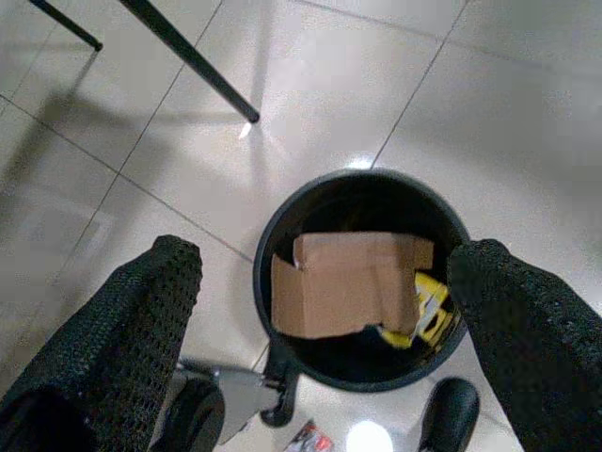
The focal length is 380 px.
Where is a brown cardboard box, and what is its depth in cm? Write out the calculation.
Location: (350, 280)
Opposite edges: (272, 286), (414, 283)
Size in the image = √((414 - 272)² + (286 - 283)²) = 142 px
Real size ≈ 20.0 cm
Depth = focal length × real size / size in the image = 380 × 20.0 / 142 = 53.5 cm
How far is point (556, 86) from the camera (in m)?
0.646
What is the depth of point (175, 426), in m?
0.333
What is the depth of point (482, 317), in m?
0.088
